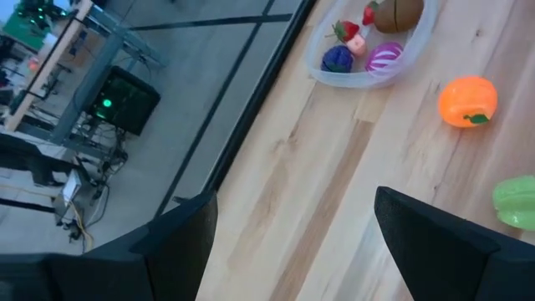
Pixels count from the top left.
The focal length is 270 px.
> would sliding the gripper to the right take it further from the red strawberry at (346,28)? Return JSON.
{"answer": false}
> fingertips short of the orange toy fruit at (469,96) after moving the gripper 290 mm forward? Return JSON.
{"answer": false}
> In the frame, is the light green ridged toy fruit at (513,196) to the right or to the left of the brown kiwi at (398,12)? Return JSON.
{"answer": "right"}
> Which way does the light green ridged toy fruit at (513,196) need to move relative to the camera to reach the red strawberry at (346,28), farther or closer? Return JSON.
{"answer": "farther"}
